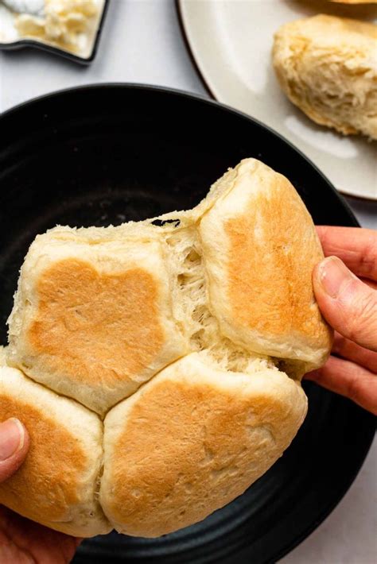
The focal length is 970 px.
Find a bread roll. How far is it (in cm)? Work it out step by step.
Pixel: (259, 259)
Opposite edges: (242, 164), (301, 375)
Span in pixels = √((301 − 242)² + (375 − 164)²) = 219 px
Real span ≈ 7.8 cm
Distance from the camera = focal length × real span ÷ span in pixels = 970 × 7.8 ÷ 219 = 34.5 cm
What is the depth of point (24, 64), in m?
0.472
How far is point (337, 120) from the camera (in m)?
0.477
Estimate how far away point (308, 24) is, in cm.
46.9
